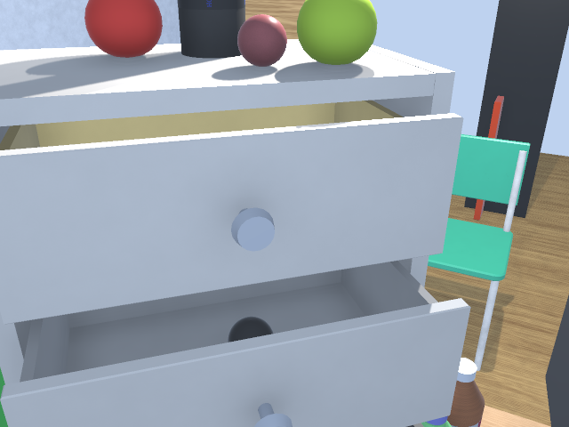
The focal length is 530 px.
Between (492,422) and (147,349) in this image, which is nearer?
(147,349)

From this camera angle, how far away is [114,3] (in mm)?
426

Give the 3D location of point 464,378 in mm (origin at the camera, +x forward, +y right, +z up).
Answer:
(639, 217, -199)

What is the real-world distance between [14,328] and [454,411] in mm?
504

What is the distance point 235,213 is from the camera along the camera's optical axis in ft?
1.142

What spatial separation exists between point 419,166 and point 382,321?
0.112 metres

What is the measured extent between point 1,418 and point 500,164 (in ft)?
6.422

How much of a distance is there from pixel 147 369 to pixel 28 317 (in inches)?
3.30

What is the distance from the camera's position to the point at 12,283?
1.060 feet

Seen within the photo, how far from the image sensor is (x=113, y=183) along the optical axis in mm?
316

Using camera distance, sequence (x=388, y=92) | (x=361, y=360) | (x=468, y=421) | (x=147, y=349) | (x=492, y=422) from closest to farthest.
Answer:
(x=361, y=360) → (x=388, y=92) → (x=147, y=349) → (x=468, y=421) → (x=492, y=422)

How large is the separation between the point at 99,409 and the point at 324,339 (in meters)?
0.150

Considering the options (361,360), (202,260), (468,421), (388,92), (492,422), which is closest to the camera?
(202,260)

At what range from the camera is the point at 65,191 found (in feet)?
1.015

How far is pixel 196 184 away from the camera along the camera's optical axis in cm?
33.2

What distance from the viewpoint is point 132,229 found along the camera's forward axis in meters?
0.332

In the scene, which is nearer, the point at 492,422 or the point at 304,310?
the point at 304,310

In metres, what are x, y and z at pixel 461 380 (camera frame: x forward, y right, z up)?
(0.641, 0.215, -0.202)

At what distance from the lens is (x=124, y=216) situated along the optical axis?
32.7 cm

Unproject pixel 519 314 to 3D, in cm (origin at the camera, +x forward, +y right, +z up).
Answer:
(250.3, 111.1, -47.7)

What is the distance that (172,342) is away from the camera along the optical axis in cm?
51.5

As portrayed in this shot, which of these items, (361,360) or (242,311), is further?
(242,311)

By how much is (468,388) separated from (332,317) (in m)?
0.223
